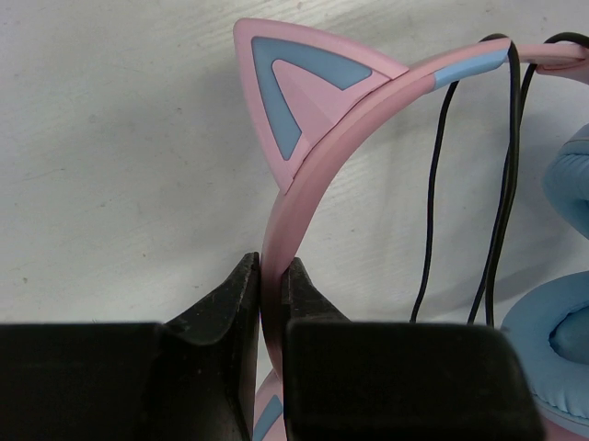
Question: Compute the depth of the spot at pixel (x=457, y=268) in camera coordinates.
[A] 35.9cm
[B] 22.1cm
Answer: [B]

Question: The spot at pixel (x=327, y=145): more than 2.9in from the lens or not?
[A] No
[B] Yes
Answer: [B]

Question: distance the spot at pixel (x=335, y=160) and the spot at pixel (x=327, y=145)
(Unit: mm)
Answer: 6mm

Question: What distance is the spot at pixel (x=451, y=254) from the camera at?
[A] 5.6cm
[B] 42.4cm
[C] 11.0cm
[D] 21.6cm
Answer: [D]

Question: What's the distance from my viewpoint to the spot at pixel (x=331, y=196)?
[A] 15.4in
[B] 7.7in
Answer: [B]

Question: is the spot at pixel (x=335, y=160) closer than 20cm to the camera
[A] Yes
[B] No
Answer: [A]

